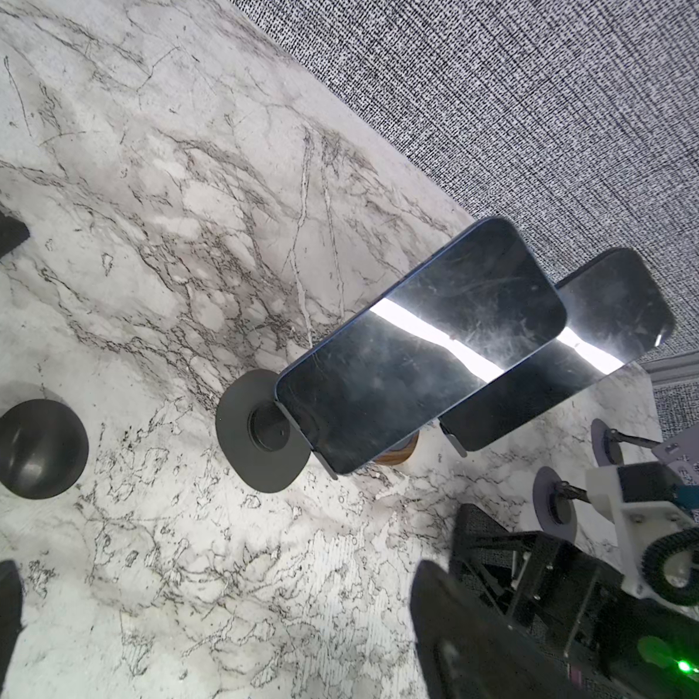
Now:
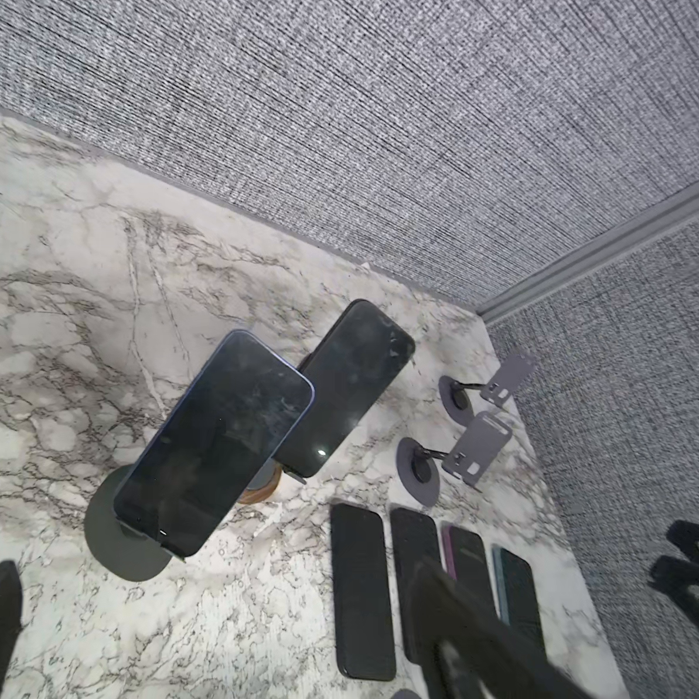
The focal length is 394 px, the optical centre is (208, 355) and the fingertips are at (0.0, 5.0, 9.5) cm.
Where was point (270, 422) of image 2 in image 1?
[498, 345]
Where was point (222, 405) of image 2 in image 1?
[446, 304]
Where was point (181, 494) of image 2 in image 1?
[358, 398]
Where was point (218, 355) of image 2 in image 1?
[459, 243]
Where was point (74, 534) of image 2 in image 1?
[205, 415]
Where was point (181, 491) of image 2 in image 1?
[360, 393]
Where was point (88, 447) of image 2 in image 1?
[233, 336]
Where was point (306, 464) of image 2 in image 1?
[468, 435]
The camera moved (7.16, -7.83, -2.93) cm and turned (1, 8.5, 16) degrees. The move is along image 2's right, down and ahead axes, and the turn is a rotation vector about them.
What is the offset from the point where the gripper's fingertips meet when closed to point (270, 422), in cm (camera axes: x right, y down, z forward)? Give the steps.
Match in image 1: (498, 345)
Lens distortion: small
Corrected for the turn = (498, 345) rotated by (-1, -8.5, -16) degrees = (405, 288)
Disparity in x = 405 - 270 = 135 px
Pixels from centre = 405 - 208 = 197 px
Depth = (focal length × move right - pixels from centre × move ahead) / disparity = (394 × 7.16 - 197 × (-2.93)) / 135 = (2821.04 - (-577.21)) / 135 = 3398.25 / 135 = 25.2 cm
Right of the camera ≈ 4.0 cm
Down from the camera ≈ 4.0 cm
From the fingertips = (right, down, depth) - fingertips = (4.0, 4.0, 25.2) - (0.0, 5.0, 9.5) = (4.0, -1.0, 15.7) cm
Is that point where the fingertips would close? no
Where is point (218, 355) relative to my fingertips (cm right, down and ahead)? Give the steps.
Match in image 1: (459, 243)
Lens distortion: small
Corrected for the turn = (459, 243) rotated by (-1, -8.5, -16) degrees = (348, 206)
Disparity in y = 206 - 355 = -149 px
Pixels from centre = 206 - 355 = -149 px
Depth = (focal length × move down - pixels from centre × move ahead) / disparity = (394 × (-7.83) - (-149) × (-2.93)) / (-149) = (-3085.02 - 436.57) / (-149) = -3521.59 / (-149) = 23.6 cm
Right of the camera = (x - centre x) × depth / focal length = (218 - 208) × 23.6 / 394 = 0.6 cm
Down from the camera = (y - centre y) × depth / focal length = (355 - 355) × 23.6 / 394 = 0.0 cm
From the fingertips = (right, down, depth) - fingertips = (0.6, 0.0, 23.6) - (0.0, 5.0, 9.5) = (0.6, -5.0, 14.1) cm
Is that point where the fingertips would close? no
